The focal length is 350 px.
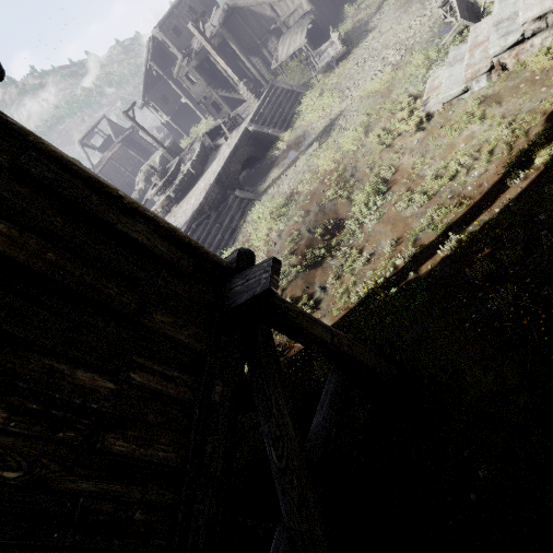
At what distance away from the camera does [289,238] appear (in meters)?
11.7

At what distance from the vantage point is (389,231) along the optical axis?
9.26m

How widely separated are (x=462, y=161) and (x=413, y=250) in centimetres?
260

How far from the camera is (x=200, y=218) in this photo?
1595cm

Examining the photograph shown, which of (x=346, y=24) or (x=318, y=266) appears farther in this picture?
(x=346, y=24)

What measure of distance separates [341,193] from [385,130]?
8.02 feet

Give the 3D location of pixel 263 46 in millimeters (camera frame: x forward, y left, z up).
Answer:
(26584, 883, 17254)

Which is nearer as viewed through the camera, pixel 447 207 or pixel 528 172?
pixel 528 172

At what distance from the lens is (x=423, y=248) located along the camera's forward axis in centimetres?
783

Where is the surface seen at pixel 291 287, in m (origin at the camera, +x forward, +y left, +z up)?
(10.33, -0.46, -0.34)

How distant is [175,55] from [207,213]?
96.5 ft

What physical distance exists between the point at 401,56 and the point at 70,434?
53.4 ft

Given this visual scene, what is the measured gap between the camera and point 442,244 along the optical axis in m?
7.51

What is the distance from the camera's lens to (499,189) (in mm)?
7088

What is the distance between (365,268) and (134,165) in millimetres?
42597

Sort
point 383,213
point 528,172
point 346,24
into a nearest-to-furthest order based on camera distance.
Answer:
point 528,172 < point 383,213 < point 346,24

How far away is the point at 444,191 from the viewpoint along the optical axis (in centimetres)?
849

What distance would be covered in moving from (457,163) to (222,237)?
966cm

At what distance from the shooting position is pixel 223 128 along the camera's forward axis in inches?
774

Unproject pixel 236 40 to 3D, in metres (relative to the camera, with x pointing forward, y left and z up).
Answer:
(27.15, 2.98, 17.99)

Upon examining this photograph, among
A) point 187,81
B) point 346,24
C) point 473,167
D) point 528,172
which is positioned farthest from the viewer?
point 187,81

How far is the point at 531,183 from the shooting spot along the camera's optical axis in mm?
6559

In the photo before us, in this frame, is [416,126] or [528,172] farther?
[416,126]
